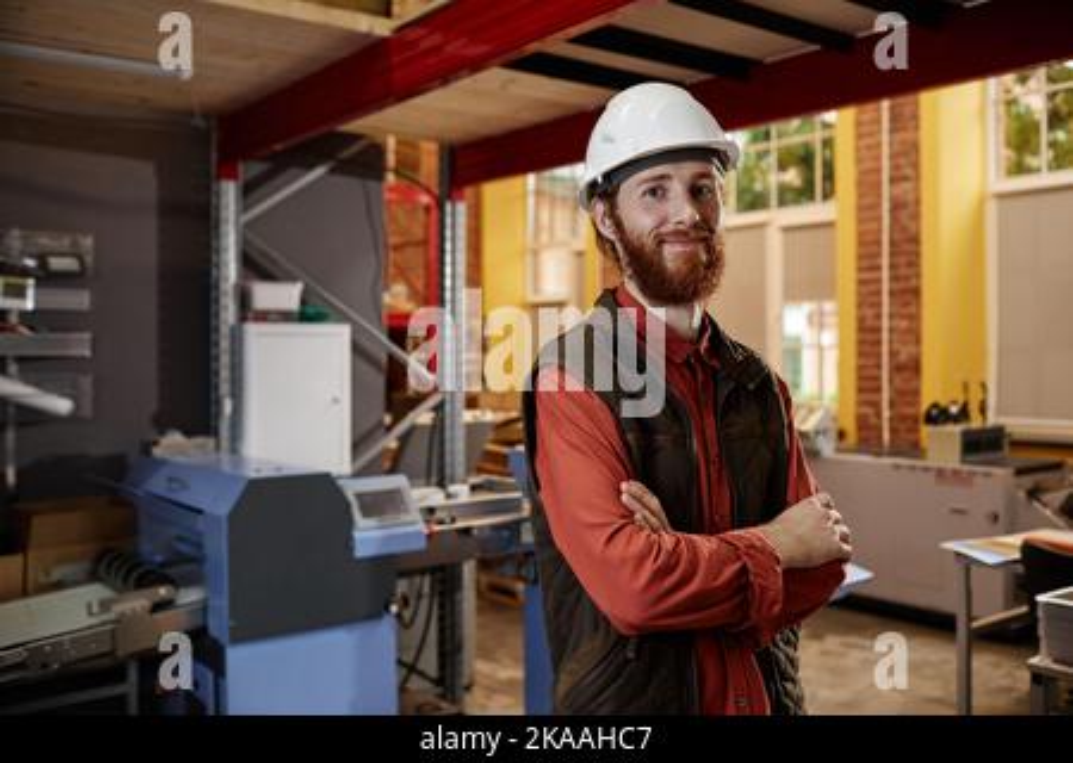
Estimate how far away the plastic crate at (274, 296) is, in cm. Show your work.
Edge pixels: (247, 295), (302, 297)
Actual span ~ 20.1 cm
Span in pixels = sqrt((302 - 247)**2 + (297 - 295)**2) = 55 px
Focal length ~ 970 px
Distance = focal length * actual span / span in pixels = 970 * 20.1 / 55 = 354.5 cm
